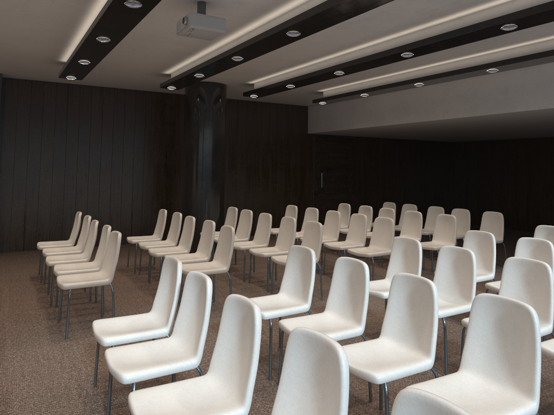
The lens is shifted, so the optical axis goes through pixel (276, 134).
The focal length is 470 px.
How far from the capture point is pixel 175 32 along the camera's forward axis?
18.4 feet

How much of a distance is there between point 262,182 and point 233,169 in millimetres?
799

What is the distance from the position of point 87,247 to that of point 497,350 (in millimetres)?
4843

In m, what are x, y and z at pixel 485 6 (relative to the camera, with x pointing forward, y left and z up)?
(4.60, -2.02, 1.25)

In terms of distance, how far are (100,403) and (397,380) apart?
2090 mm

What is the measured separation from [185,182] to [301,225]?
3959 millimetres

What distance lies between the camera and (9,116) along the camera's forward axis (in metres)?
8.64

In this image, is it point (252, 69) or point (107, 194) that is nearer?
point (252, 69)

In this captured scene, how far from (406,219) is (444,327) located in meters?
4.31

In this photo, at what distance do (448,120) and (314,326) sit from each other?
6130mm

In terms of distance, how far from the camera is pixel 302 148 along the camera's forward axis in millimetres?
11845

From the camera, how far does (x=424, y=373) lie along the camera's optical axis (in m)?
3.64

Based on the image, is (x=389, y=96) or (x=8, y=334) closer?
(x=8, y=334)

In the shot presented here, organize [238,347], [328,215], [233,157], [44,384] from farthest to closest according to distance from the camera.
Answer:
[233,157]
[328,215]
[44,384]
[238,347]

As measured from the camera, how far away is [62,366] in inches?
144

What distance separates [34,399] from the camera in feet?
10.3

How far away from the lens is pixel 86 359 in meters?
3.82

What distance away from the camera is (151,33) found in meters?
5.70

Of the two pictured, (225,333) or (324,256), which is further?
(324,256)

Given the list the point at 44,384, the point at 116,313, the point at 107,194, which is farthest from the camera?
the point at 107,194

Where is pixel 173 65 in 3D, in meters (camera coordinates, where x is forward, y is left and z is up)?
(7.41, 1.61, 1.08)

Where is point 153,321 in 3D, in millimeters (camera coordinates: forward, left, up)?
(3368, 874, -1329)

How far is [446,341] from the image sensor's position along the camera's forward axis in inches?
141
